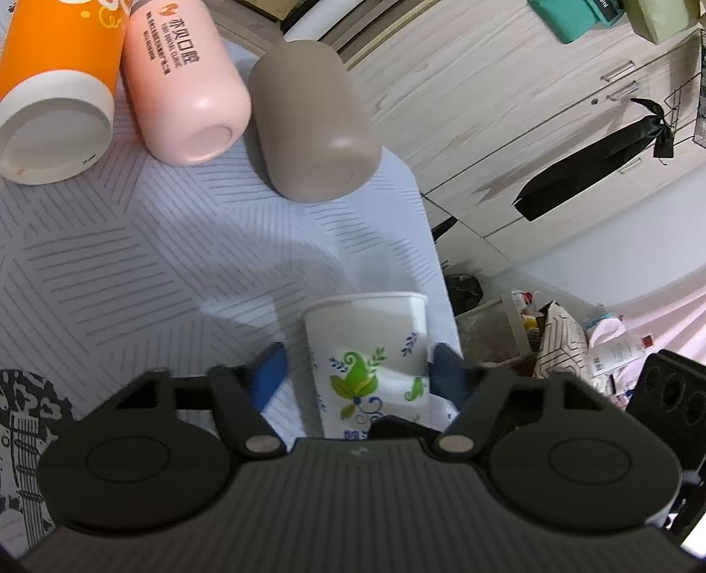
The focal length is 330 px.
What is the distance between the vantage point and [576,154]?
608mm

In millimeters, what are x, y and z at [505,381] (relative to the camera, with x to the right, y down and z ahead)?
(44, 32, 86)

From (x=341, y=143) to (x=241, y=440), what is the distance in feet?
0.52

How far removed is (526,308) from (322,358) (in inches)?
39.85

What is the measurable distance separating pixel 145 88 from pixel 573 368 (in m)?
0.73

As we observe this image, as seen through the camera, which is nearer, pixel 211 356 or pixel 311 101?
pixel 211 356

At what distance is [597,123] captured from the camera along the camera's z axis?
58.9cm

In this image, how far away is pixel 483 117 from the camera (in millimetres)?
593

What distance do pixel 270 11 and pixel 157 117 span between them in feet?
1.87

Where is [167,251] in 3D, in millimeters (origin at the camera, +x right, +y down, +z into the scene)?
(-91, -10, 138)

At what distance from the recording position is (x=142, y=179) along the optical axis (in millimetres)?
138

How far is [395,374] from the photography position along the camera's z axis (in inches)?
5.21

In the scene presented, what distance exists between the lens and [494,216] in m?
0.94

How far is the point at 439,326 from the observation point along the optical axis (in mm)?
310

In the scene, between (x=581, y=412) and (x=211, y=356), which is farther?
(x=211, y=356)

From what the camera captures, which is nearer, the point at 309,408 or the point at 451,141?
the point at 309,408

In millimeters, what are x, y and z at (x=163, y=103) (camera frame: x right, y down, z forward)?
(-87, -76, 116)

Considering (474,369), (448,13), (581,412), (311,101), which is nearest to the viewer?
(581,412)

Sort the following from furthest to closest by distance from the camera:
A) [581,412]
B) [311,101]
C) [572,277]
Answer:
1. [572,277]
2. [311,101]
3. [581,412]

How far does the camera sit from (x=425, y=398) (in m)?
0.14

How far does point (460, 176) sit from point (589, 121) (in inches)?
14.76

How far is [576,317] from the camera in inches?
40.92

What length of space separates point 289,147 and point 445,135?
1.815 feet
